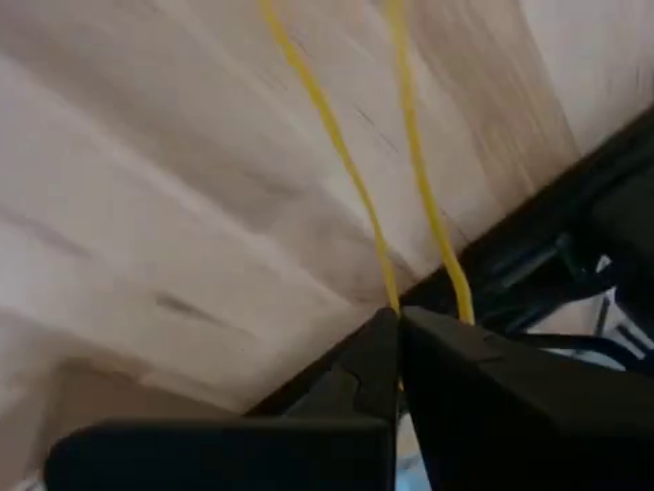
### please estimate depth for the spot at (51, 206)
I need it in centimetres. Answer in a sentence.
From where the picture was taken, the spot at (51, 206) is about 15.9 cm away.

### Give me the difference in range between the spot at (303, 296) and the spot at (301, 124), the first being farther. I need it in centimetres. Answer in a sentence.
How much farther the spot at (303, 296) is than the spot at (301, 124) from the camera: 5.5 cm.

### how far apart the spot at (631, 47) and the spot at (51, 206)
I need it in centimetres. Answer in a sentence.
A string stretched from the spot at (631, 47) to the spot at (51, 206) would measure 23.4 cm.

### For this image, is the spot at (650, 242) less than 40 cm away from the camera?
yes

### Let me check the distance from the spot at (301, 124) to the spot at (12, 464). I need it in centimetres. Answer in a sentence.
The segment joining the spot at (301, 124) and the spot at (12, 464) has a length of 17.5 cm.

